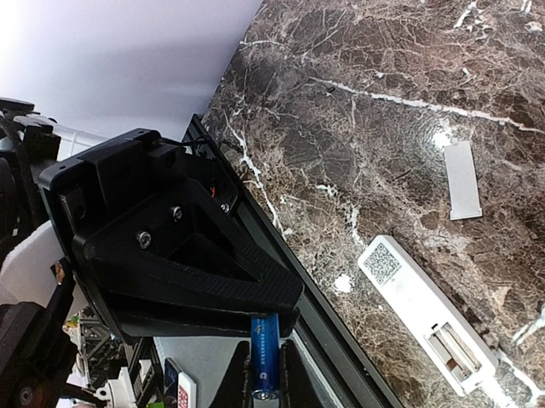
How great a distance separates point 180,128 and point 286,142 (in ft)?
1.213

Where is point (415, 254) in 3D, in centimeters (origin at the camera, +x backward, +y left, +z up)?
(-22.0, -12.6, -4.2)

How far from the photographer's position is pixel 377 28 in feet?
0.897

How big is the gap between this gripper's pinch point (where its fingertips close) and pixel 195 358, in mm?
462

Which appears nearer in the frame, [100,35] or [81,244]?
[81,244]

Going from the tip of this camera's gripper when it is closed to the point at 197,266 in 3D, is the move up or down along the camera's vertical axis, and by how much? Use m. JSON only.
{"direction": "up", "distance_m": 0.022}

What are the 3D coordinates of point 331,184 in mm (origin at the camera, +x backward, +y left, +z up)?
(-303, -71, 21)

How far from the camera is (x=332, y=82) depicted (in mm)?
320

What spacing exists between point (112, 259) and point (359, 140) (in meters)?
0.256

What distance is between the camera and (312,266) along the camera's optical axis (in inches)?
12.11

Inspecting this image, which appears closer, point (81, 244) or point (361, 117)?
point (81, 244)

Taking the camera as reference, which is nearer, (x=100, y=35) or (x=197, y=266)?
(x=197, y=266)

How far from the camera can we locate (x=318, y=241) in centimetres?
30.7

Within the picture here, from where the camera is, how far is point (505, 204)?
165 millimetres

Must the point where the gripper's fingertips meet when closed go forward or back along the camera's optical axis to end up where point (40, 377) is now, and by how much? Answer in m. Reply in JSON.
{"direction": "back", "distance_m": 0.023}

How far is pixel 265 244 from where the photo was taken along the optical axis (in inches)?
14.71

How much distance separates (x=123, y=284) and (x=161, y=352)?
627mm

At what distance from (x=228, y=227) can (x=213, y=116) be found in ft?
1.552

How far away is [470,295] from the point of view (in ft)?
0.578

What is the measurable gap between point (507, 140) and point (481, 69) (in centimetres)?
6.9

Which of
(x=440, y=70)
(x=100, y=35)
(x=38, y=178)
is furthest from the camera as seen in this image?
(x=100, y=35)

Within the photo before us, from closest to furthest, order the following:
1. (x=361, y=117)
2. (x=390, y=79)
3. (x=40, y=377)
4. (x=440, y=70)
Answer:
1. (x=40, y=377)
2. (x=440, y=70)
3. (x=390, y=79)
4. (x=361, y=117)

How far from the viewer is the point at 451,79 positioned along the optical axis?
206 millimetres

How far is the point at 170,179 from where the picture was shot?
0.437 ft

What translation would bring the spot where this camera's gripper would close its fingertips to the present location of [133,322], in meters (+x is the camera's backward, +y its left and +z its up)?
(-0.020, 0.058, 0.000)

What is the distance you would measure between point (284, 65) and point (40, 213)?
0.377 meters

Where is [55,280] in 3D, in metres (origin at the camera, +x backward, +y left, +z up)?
(-0.105, 0.094, -0.034)
